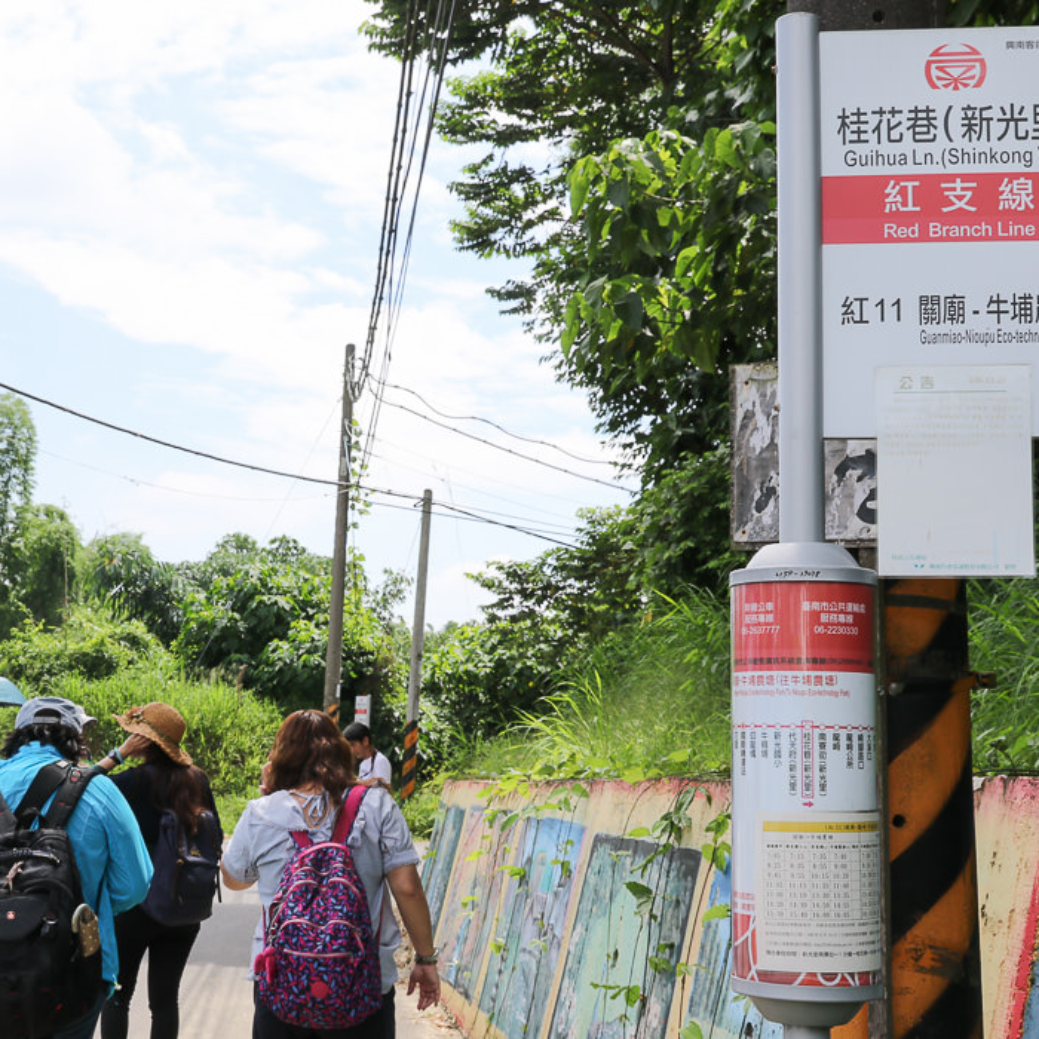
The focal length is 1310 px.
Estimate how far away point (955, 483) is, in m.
2.422
